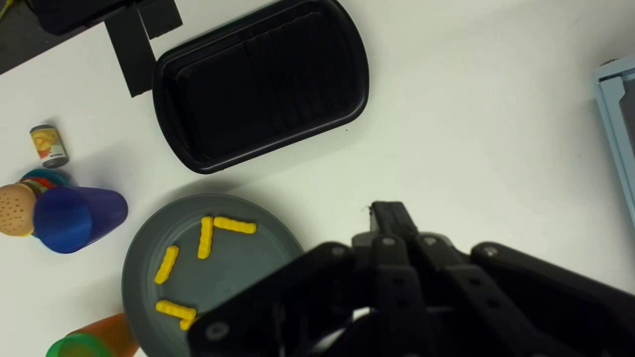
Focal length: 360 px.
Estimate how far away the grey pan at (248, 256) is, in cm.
46.5
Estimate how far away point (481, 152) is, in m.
0.41
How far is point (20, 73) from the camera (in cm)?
49.4
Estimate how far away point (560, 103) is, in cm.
38.9
